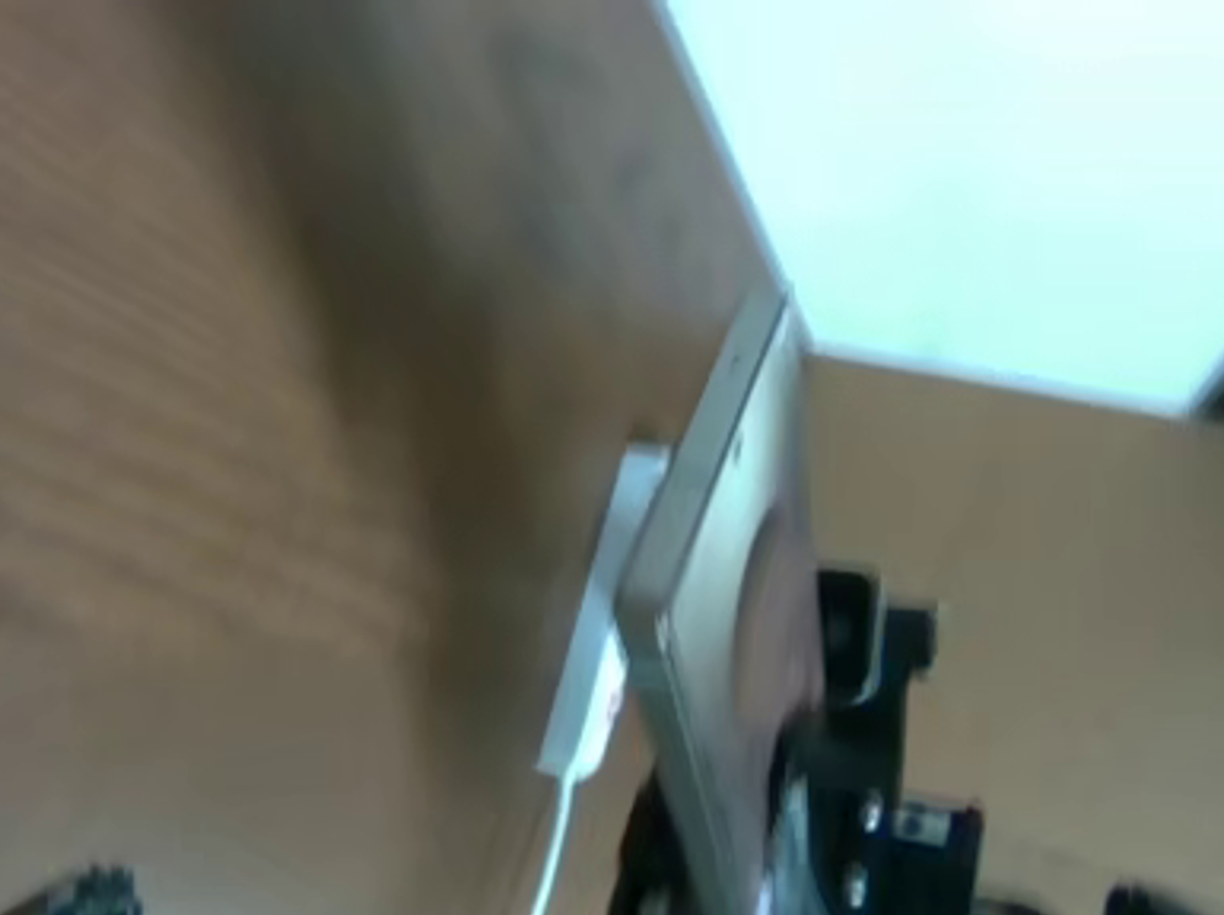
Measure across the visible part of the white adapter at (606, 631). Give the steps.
Physical span: about 22.1 cm
Opposite edges: (567, 780), (655, 445)
Span in the image = sqrt((655 - 567)^2 + (780 - 445)^2) = 346 px
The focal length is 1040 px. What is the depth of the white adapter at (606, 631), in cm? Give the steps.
Distance from the camera = focal length * physical span / span in the image = 1040 * 22.1 / 346 = 66.4 cm
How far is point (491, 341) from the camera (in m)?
0.467
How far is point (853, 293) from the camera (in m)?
0.903
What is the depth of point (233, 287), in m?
0.311
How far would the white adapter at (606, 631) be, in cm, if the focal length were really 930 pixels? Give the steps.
Distance from the camera = focal length * physical span / span in the image = 930 * 22.1 / 346 = 59.4 cm
